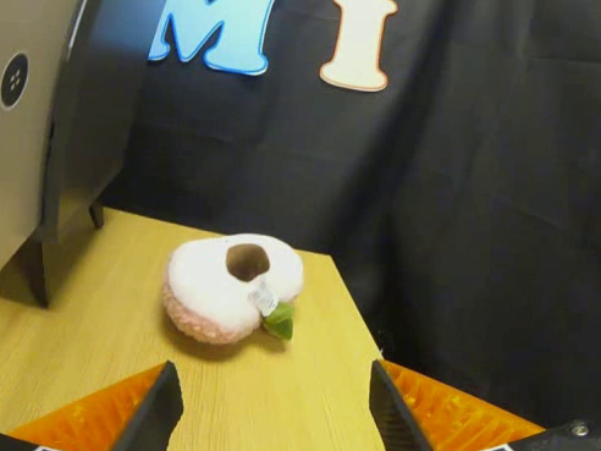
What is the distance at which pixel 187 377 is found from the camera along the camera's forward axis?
1.216ft

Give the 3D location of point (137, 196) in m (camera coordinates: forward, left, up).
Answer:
(0.770, 0.341, 0.066)

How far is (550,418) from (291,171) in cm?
80.2

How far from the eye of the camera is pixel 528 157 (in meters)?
0.698

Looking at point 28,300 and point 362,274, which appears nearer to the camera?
point 28,300

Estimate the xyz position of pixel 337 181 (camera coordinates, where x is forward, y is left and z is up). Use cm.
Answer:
(85.8, -8.3, 10.9)

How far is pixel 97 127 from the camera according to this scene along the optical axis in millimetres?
387

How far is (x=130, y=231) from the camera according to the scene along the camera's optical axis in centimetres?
60.6

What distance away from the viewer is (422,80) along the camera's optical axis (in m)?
0.866

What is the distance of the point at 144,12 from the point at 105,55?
0.143 meters

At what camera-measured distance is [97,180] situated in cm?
45.8

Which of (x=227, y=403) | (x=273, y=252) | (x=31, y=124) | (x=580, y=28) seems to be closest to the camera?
(x=31, y=124)

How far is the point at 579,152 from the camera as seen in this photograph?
60.5cm

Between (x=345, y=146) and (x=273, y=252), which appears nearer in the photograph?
(x=273, y=252)

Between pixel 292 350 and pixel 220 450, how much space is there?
0.621 ft

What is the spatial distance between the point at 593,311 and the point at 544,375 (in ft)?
0.542

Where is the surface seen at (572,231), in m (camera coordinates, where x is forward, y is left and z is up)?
(0.606, -0.508, -0.025)

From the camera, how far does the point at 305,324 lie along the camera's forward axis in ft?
1.730

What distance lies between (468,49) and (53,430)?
3.491 feet

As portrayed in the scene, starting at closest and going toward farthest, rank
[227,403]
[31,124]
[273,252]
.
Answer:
1. [31,124]
2. [227,403]
3. [273,252]

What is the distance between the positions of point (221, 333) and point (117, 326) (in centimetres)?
12.5

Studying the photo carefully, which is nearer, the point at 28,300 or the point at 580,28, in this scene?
the point at 28,300

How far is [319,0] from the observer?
781 millimetres
